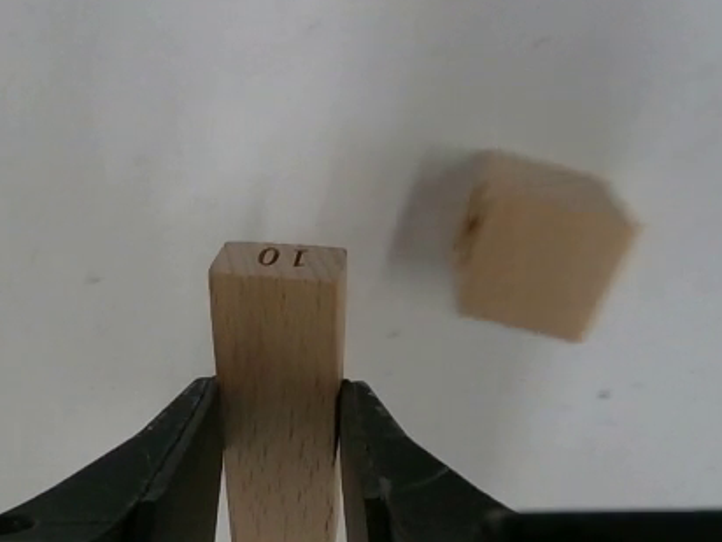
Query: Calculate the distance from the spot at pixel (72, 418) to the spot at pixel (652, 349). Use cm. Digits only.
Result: 17.3
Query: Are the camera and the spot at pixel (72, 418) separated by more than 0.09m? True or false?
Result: true
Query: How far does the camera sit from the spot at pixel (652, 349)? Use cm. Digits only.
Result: 19.0
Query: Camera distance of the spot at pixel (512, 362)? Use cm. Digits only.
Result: 19.3
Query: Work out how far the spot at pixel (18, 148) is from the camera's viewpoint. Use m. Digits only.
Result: 0.169
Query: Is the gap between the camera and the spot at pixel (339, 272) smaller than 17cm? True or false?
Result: true
